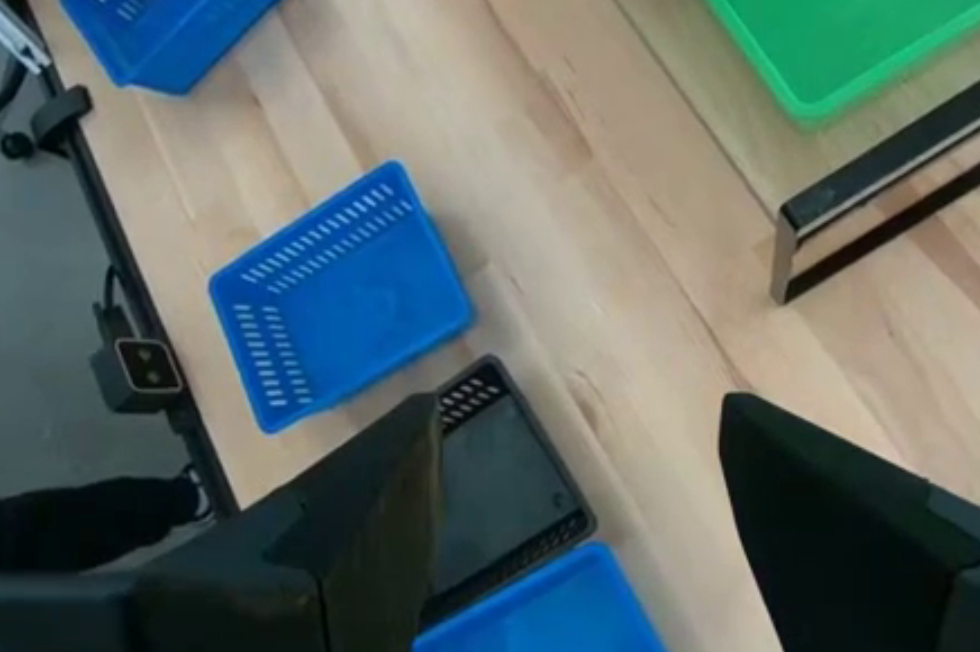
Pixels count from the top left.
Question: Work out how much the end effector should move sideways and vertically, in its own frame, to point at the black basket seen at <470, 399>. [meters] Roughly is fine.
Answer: 0.05 m left, 0.16 m down

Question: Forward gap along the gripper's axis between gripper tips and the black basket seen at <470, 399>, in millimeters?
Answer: 299 mm

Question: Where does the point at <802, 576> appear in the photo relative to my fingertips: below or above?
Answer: below

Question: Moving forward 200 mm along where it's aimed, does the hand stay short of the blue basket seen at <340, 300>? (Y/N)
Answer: Y

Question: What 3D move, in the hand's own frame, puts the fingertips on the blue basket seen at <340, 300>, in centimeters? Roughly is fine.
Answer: 14 cm left, 13 cm down, 38 cm forward

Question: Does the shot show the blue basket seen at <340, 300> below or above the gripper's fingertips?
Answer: above

